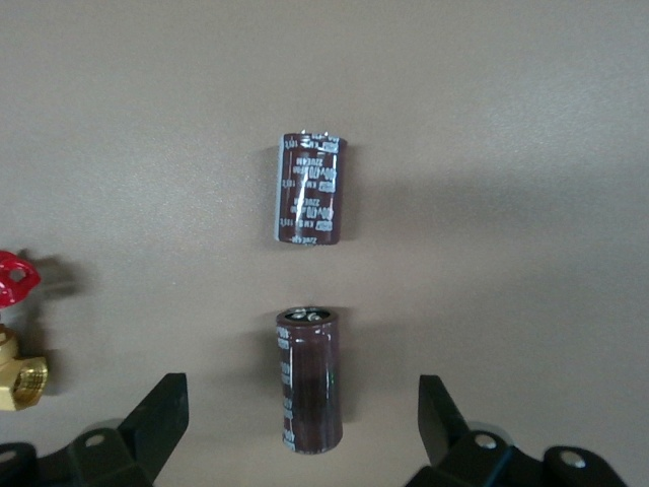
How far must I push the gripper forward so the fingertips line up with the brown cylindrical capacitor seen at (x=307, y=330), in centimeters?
around 1.1 cm

